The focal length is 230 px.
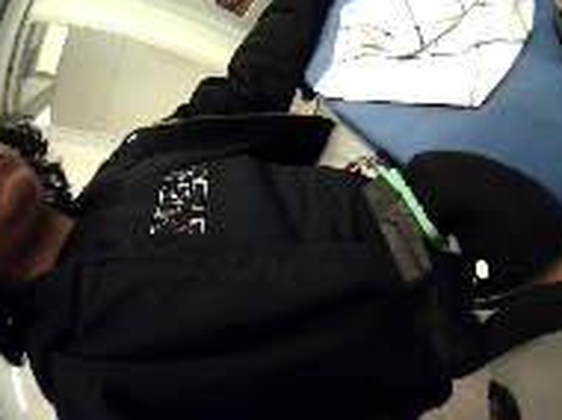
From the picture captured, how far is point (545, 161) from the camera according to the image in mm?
95

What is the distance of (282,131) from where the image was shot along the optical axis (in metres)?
0.344

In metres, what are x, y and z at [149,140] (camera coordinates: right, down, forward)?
(-0.175, -0.087, 0.275)

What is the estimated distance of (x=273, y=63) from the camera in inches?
13.26

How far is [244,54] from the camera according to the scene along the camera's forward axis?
34.5 cm

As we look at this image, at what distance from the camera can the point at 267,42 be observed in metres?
0.330

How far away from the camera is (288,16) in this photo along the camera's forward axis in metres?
0.312

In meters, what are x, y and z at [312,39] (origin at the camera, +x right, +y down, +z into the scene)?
(0.037, -0.299, 0.335)

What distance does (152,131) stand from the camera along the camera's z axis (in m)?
0.274

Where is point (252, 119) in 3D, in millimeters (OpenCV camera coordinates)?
(-43, -125, 308)

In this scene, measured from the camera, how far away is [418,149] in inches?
7.74

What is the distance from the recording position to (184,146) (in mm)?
286
